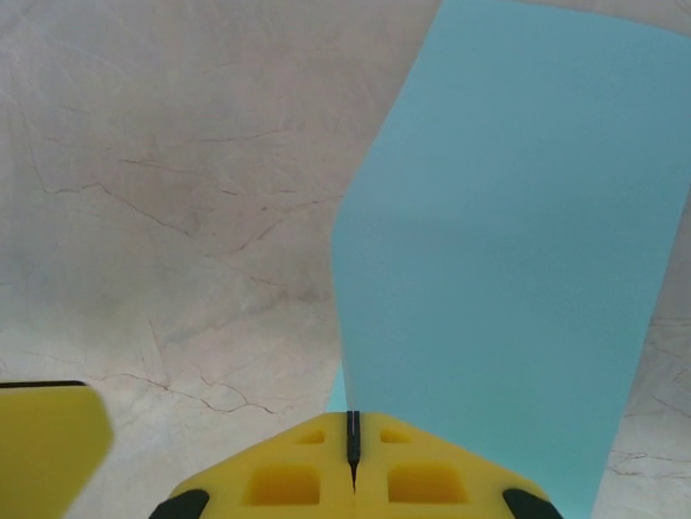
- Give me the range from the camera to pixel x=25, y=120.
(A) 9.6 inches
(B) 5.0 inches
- (A)
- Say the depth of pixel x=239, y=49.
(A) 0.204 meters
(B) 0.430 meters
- (A)
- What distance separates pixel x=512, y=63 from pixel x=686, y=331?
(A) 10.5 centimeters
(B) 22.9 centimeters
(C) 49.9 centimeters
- (A)
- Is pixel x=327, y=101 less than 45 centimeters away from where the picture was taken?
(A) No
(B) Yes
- (B)
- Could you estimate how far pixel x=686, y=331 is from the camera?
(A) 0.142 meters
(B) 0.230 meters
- (A)
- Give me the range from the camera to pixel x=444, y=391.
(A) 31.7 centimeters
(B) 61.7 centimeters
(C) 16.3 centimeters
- (C)
